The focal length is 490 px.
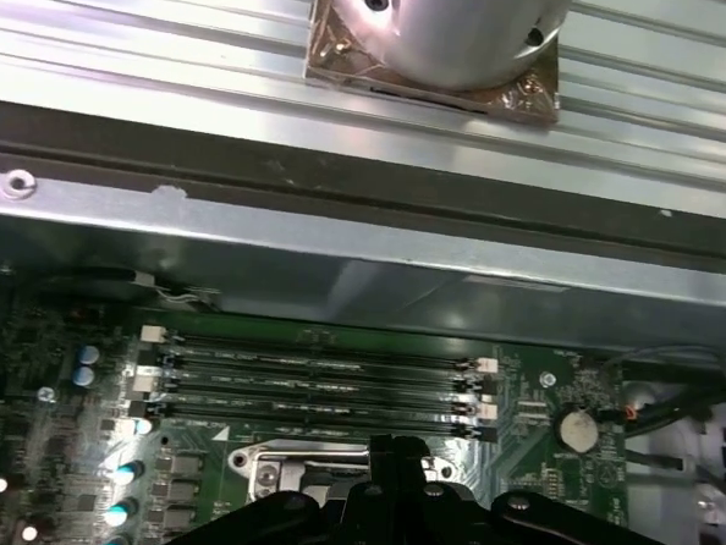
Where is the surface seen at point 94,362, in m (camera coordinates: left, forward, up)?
(0.113, 0.202, -0.038)

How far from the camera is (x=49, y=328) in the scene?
0.681 ft

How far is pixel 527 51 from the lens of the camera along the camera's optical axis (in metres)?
0.276

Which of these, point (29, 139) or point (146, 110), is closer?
point (29, 139)

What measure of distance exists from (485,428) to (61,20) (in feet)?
1.009

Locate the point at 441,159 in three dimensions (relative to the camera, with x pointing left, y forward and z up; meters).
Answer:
(-0.048, 0.292, 0.068)

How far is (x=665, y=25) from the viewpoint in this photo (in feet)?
1.153

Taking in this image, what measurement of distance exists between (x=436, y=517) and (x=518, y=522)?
0.056 ft

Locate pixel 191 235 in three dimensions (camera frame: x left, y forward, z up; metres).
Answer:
(0.028, 0.080, 0.006)

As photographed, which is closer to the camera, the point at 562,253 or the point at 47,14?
the point at 562,253

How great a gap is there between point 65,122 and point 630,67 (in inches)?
14.59

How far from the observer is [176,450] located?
0.675 ft

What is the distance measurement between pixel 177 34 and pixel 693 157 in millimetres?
342

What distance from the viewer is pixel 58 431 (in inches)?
7.85

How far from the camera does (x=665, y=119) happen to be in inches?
13.03

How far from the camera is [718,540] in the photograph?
0.253 m

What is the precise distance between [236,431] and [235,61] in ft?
0.672

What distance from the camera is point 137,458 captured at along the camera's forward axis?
20.3cm

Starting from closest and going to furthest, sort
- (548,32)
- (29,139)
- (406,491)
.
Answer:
1. (29,139)
2. (406,491)
3. (548,32)

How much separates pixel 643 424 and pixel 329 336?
17.6 cm

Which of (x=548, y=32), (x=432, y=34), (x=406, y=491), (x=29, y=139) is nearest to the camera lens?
(x=29, y=139)

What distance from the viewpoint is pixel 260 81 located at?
280mm

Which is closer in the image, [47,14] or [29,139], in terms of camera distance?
[29,139]
